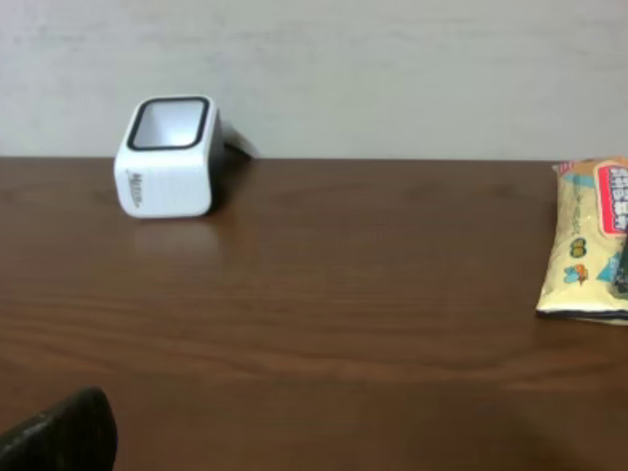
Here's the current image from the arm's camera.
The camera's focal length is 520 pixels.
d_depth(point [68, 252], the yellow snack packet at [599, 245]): 5.0 inches
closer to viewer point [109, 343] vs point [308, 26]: point [109, 343]
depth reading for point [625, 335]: 13.1 inches
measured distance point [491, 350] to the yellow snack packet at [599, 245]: 4.4 inches
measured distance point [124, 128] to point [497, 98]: 17.1 inches
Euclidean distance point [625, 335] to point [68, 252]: 17.8 inches
